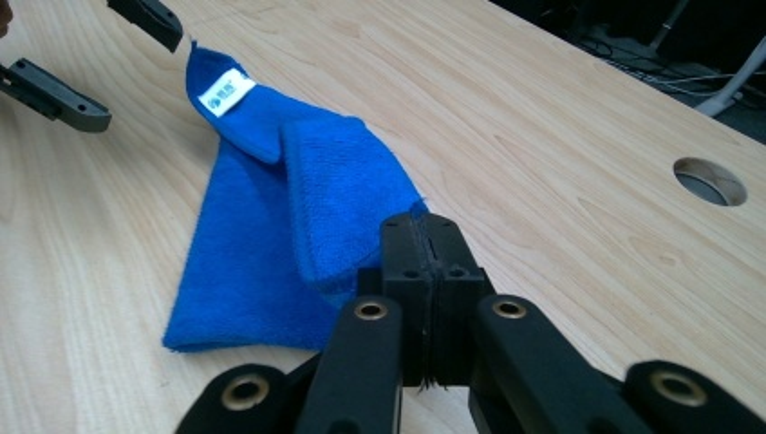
the small white tag @ 232,85 depth from viewpoint	0.249 m.
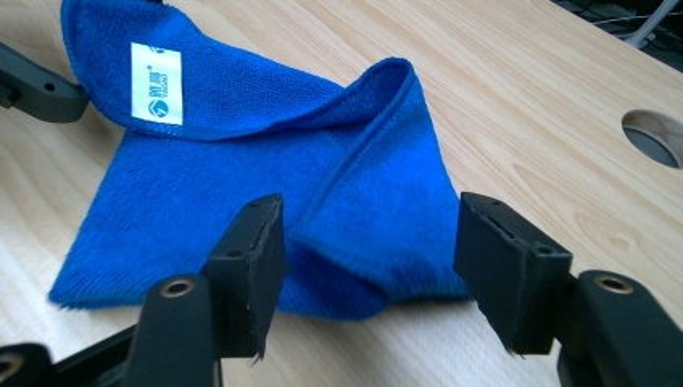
the small white tag @ 155,62 depth from viewpoint	0.160 m.
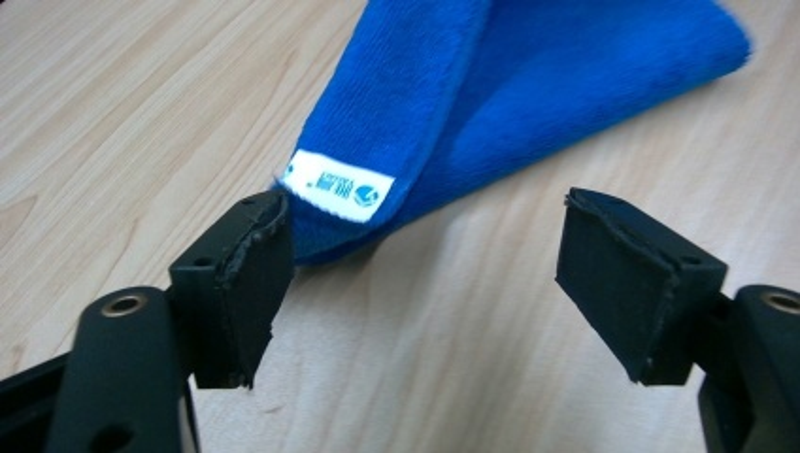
the small white tag @ 342,187 depth from viewpoint	0.132 m.
